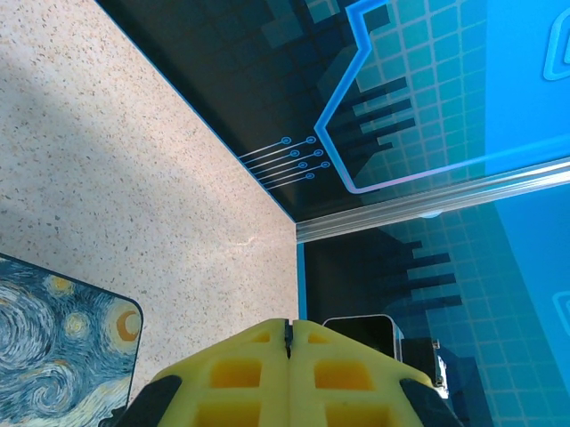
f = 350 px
1. Which is closer to where the photo was taken from, the surface at (291,111) or the surface at (380,22)?
the surface at (380,22)
2. Range to the surface at (459,44)?
46.1 centimeters
3. camera to the surface at (497,201) distance pls
69.2 centimeters
4. which one is more distant the surface at (171,143) or the surface at (503,129)
the surface at (503,129)
5. Compute the depth of the surface at (79,163) in camera coordinates.
31.2 centimeters
